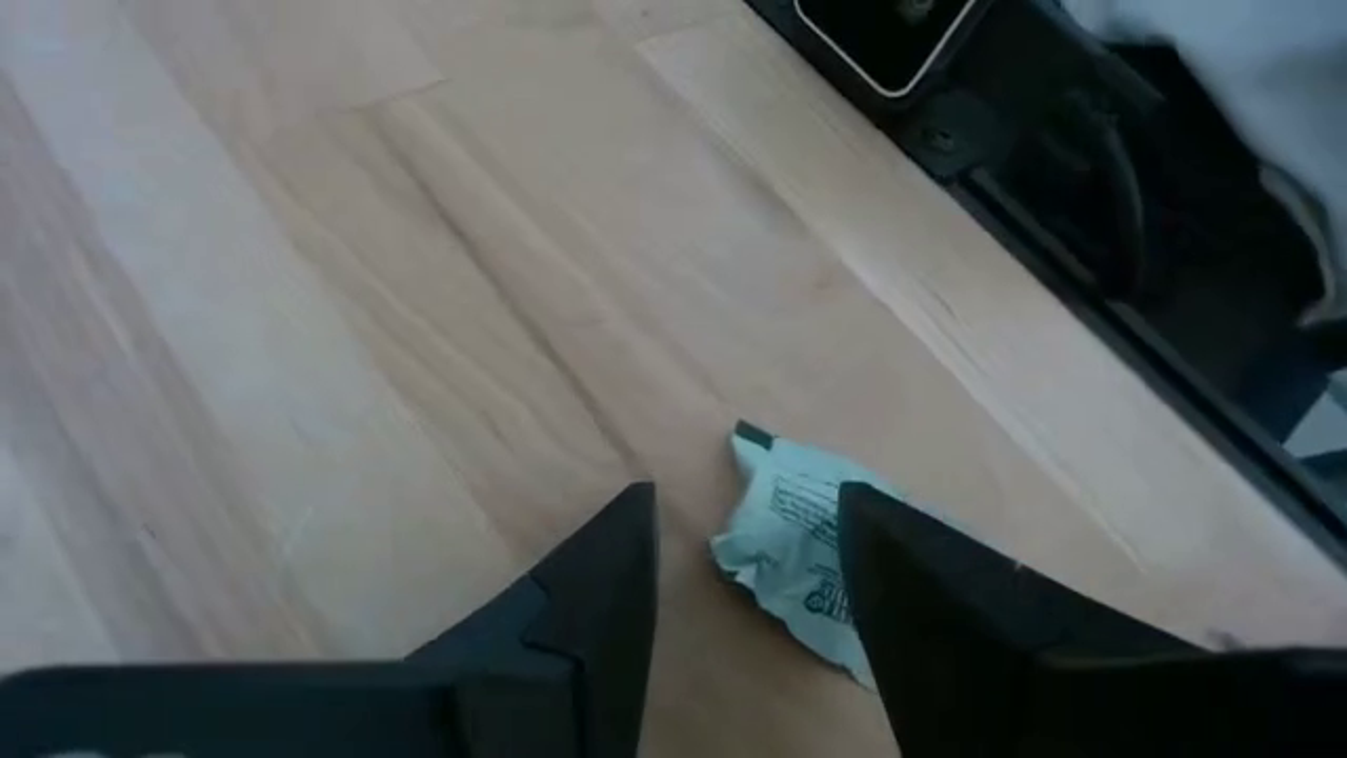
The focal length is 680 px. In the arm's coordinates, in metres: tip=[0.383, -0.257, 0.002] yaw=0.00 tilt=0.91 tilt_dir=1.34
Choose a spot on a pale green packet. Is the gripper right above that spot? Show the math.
Pale green packet: at (773, 550)
Going straight down, the gripper lands at: (727, 519)
Error right in the image: about 0.008 m
Error up in the image: about -0.005 m
Image right, in the arm's axes = (cos(yaw), sin(yaw)) = (cos(0.00), sin(0.00)) = (1.000, 0.000)
Image up, in the arm's axes = (-sin(yaw), cos(yaw)) = (0.000, 1.000)
Move = error right * image right + error up * image up = 0.008 * (1.000, 0.000) + (-0.005) * (0.000, 1.000) = (0.008, -0.005) m
Target = tip + move = (0.383, -0.257) + (0.008, -0.005) = (0.391, -0.262) m
Length of the move = sqrt(0.008^2 + (-0.005)^2) = 0.009 m
Lined up (within 0.02 m)? 0.009 < 0.02, so yes
